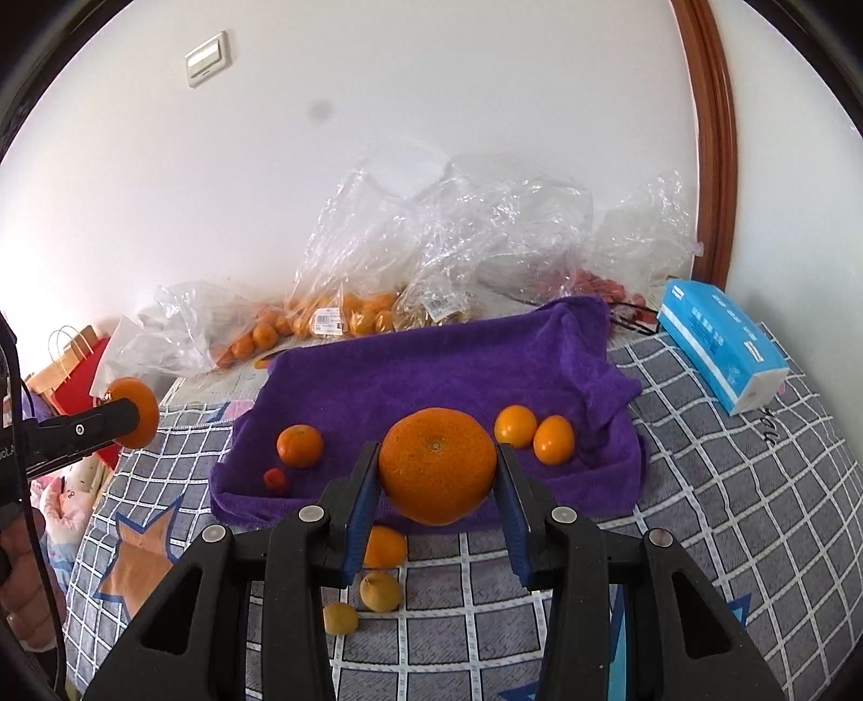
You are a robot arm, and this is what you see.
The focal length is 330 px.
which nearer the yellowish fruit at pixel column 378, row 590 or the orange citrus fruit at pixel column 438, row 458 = orange citrus fruit
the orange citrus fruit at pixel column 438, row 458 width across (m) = 0.04
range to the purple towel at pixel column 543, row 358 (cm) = 33
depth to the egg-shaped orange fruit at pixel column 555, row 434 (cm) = 23
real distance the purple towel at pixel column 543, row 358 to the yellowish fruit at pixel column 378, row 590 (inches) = 10
